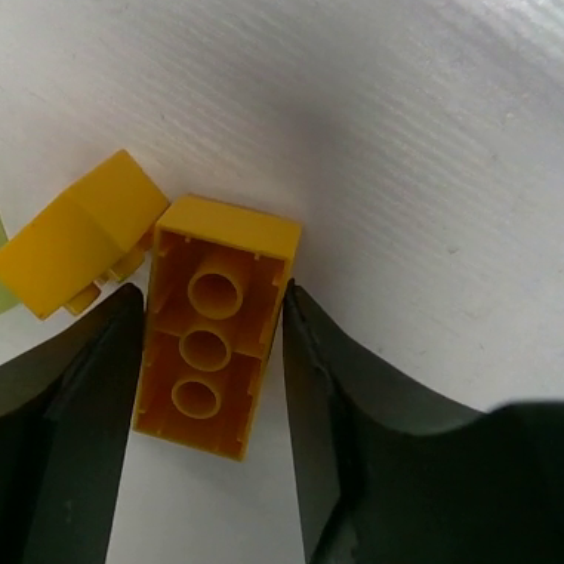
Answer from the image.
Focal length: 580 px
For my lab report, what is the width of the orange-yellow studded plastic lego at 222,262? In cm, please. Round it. ~3 cm
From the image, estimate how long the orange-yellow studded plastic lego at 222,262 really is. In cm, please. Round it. ~6 cm
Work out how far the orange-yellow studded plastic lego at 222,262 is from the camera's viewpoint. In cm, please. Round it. ~13 cm
